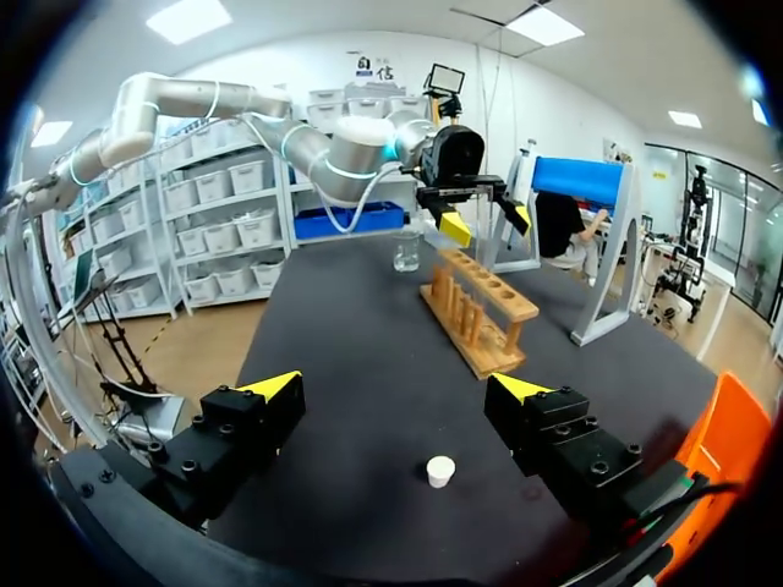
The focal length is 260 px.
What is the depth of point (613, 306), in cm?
38.3
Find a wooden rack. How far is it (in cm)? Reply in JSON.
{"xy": [491, 351], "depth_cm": 30.3}
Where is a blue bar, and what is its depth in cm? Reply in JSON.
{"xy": [585, 180], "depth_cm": 30.3}
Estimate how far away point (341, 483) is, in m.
0.17
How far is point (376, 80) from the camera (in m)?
1.91
